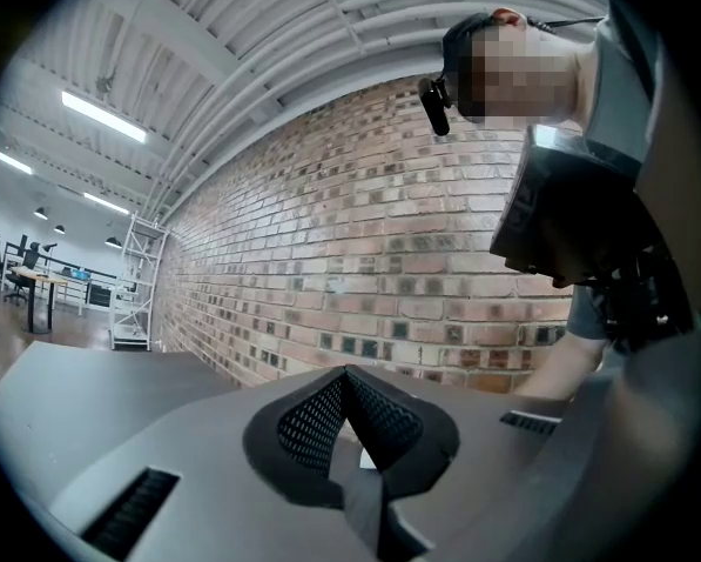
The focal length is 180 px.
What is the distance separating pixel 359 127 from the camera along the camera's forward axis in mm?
671

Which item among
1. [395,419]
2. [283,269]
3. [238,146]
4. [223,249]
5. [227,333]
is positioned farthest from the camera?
[238,146]

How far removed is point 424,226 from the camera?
47.9cm

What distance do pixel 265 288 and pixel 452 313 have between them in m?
0.682

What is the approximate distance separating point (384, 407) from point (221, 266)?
1163mm

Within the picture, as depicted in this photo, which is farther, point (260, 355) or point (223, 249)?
point (223, 249)

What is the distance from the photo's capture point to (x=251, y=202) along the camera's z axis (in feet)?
2.964

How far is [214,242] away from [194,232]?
63.9cm

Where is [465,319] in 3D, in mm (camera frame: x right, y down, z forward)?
(288, 98, 396)

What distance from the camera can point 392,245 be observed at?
0.509 meters

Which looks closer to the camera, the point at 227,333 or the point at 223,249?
the point at 227,333

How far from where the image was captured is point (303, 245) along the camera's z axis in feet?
2.148

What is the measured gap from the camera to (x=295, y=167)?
0.795 m

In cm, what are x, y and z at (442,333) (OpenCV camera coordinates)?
(23.3, 13.5, 41.5)

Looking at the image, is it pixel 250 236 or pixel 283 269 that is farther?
pixel 250 236

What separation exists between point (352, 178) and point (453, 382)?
0.743 meters

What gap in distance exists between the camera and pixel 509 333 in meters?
0.344

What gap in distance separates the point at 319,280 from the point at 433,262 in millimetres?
362

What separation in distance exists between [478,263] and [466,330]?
0.175 m

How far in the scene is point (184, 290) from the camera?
3.804 feet

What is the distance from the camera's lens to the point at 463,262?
0.421 m

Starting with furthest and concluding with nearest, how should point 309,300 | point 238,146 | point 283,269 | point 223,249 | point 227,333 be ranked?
point 238,146, point 223,249, point 227,333, point 283,269, point 309,300

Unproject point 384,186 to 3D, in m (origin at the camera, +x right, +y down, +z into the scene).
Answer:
(0.118, -0.326, 0.556)
